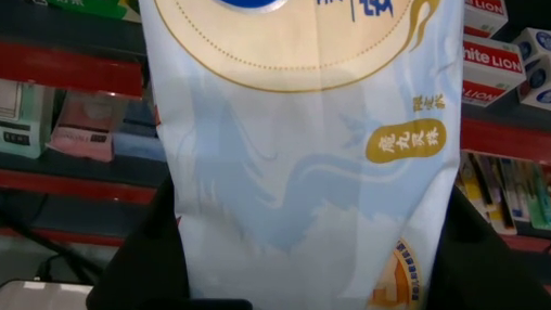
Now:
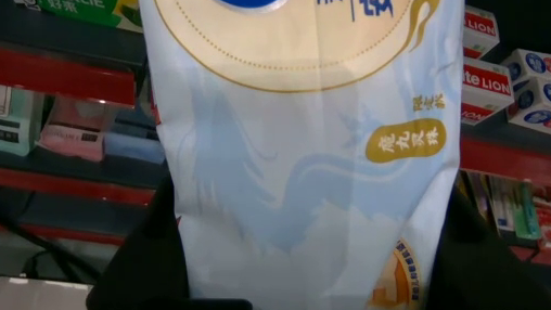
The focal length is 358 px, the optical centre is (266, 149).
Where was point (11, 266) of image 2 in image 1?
[26, 270]
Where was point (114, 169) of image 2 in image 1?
[123, 169]
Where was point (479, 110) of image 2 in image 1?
[491, 89]
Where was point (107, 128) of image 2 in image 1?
[116, 128]
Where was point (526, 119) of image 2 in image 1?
[539, 99]
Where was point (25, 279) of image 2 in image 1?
[40, 282]
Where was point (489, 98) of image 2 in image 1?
[500, 76]
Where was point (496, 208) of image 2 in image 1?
[510, 199]
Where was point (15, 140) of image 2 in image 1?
[26, 143]
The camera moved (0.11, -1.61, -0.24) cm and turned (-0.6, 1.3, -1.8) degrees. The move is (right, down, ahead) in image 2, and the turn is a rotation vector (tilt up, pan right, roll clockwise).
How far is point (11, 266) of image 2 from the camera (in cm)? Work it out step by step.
Same point in image 1: (26, 270)
Lens distortion: small
Without the rotation = (26, 270) rotated by (0.6, -1.3, 1.8) degrees = (11, 260)
Disparity in y = 260 - 266 = -6 px, too small to triangulate
Depth ~ 104.9 cm
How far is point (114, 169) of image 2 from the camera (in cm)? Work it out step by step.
Same point in image 1: (123, 169)
Lens distortion: small
Without the rotation = (123, 169) rotated by (0.6, -1.3, 1.8) degrees = (113, 161)
Disparity in y = 161 - 169 = -8 px, too small to triangulate
Depth ~ 71.2 cm
